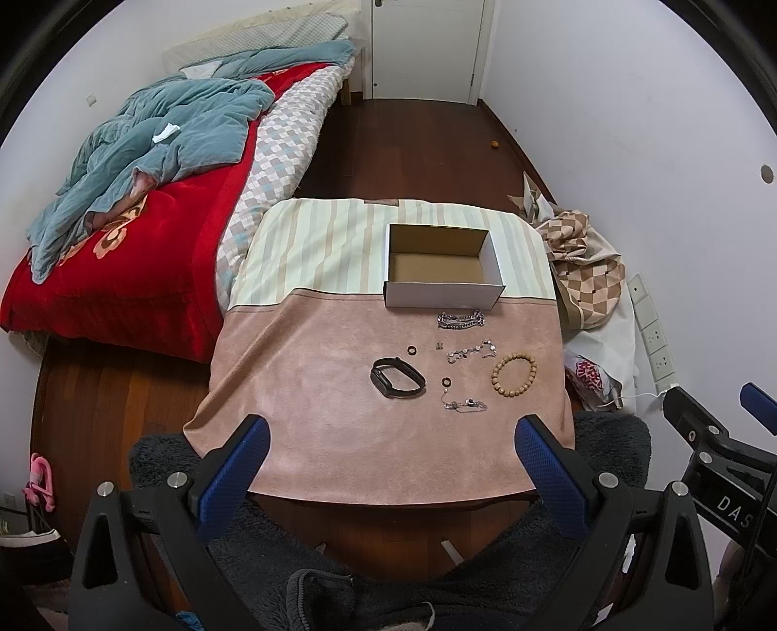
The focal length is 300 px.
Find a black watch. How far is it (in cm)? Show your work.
Pixel: (381, 382)
Edge pixels: (370, 377), (423, 377)
Span in the image = 423 - 370 = 53 px
Actual span ≈ 7.5 cm
Depth = focal length · actual span / span in the image = 300 · 7.5 / 53 = 42.5 cm
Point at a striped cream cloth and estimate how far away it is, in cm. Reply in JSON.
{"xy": [328, 246], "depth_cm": 52.5}
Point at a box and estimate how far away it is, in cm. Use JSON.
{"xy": [435, 266], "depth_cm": 51.5}
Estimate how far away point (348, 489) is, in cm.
35.1
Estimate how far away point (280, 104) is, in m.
0.81
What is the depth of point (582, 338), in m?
0.80
